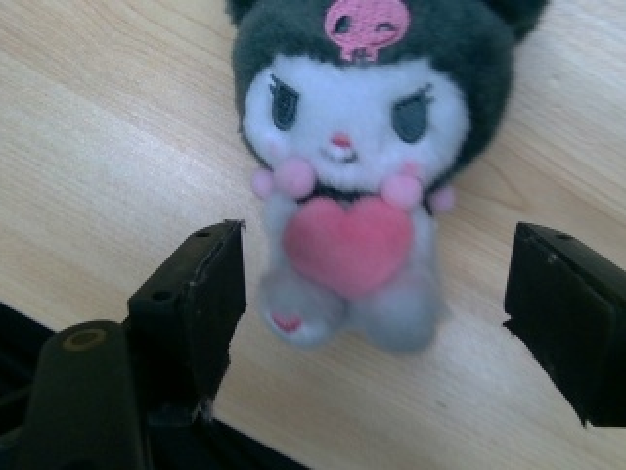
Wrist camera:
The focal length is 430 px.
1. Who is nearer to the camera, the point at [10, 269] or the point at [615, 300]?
point at [615, 300]
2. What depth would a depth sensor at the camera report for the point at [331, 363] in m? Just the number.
0.165
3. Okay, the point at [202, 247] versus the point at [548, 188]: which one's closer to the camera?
point at [202, 247]
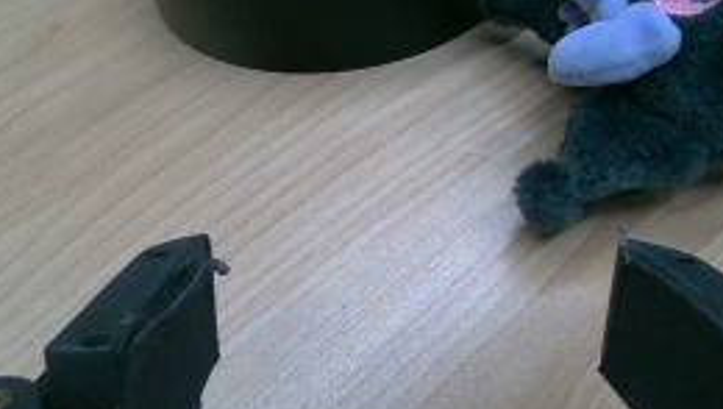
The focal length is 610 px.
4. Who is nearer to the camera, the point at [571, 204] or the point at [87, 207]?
point at [571, 204]
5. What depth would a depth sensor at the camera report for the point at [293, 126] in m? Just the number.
0.194
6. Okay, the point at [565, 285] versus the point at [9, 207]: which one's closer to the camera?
point at [565, 285]
